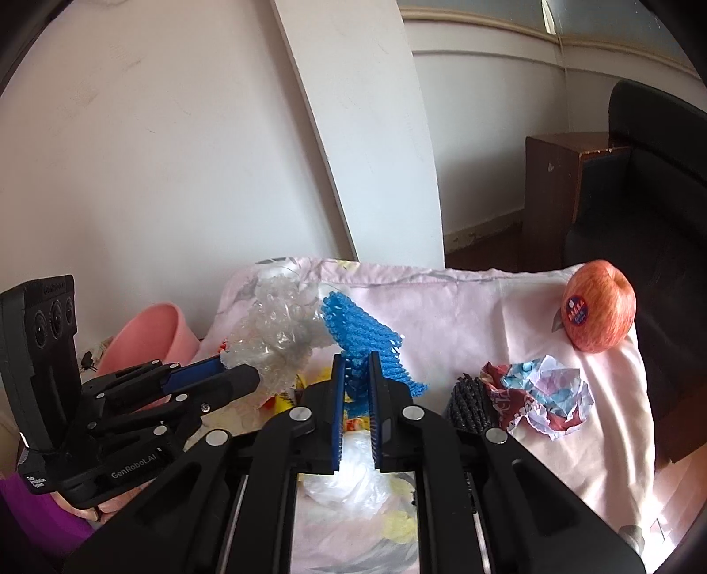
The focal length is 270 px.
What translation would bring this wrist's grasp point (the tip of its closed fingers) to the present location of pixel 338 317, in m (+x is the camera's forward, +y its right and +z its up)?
(0.006, -0.010, 0.023)

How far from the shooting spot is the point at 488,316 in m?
0.247

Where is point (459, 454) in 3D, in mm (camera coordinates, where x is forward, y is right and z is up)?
(61, 29, -45)

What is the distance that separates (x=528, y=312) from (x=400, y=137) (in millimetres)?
540

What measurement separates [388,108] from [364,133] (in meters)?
0.088

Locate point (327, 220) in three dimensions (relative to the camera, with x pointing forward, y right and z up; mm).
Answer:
(794, -83, 208)

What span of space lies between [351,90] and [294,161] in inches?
9.95

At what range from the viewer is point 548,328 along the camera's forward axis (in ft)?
0.701

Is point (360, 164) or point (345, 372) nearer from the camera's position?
point (345, 372)

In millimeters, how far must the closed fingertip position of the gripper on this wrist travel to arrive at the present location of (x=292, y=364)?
55

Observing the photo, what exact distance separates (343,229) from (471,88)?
0.752m

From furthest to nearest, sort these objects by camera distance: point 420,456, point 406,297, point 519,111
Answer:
point 519,111, point 406,297, point 420,456

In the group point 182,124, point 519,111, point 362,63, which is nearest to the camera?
point 362,63

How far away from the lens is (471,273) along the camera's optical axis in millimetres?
281

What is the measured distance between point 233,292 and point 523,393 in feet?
1.264

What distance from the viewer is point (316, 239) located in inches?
32.25

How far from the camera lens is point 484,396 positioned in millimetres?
168

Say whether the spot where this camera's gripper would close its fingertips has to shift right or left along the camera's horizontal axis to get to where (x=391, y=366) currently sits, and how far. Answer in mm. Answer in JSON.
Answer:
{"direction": "right", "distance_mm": 19}

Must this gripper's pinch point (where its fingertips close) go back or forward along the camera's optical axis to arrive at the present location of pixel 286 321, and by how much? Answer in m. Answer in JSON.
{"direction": "forward", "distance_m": 0.032}

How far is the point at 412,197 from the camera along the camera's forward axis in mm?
697

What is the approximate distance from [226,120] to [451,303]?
671 millimetres

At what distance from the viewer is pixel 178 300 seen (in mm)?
778

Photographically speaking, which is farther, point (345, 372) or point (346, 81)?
point (346, 81)

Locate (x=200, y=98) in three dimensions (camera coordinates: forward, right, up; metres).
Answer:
(0.472, -0.388, 0.483)

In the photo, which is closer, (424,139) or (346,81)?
(346,81)

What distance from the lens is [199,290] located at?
788mm

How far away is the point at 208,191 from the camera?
0.630 metres
